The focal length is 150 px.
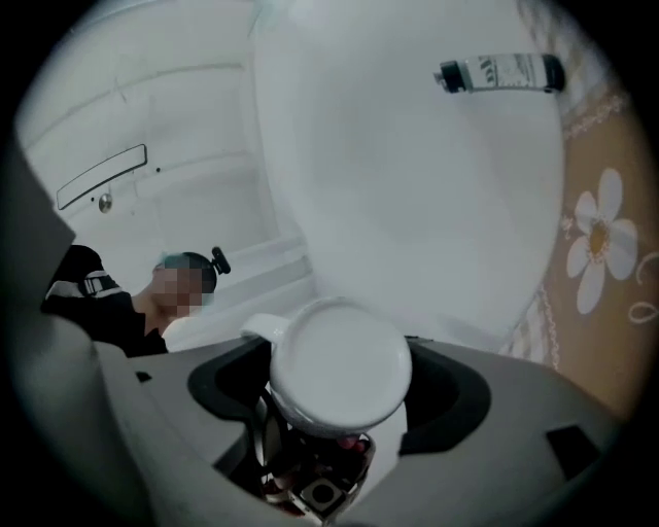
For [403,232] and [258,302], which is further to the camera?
[258,302]

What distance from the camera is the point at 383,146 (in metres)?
0.40

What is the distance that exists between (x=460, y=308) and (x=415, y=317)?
0.18m

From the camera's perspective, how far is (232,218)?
4.899 ft

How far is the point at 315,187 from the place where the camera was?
29.33 inches

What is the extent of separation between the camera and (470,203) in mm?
284

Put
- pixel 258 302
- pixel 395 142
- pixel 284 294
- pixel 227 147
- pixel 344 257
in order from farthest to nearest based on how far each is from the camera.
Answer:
1. pixel 227 147
2. pixel 284 294
3. pixel 258 302
4. pixel 344 257
5. pixel 395 142

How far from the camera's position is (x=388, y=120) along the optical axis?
345 mm

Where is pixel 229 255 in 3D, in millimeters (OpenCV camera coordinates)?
(-590, -31, 807)

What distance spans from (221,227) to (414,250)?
5.825 feet

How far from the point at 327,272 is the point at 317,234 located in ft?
0.80

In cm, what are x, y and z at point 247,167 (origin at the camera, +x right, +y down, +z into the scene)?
(-92.1, -104.2, 144.4)

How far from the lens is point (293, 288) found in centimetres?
112.9

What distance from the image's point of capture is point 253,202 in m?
1.58

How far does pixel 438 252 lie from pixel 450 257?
0.04 meters

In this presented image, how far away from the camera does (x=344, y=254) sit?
0.76 metres

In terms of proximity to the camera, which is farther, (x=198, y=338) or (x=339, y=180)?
(x=198, y=338)

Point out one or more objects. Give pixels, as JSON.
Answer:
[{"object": "cup", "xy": [340, 372]}, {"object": "clear bottle", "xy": [504, 73]}]
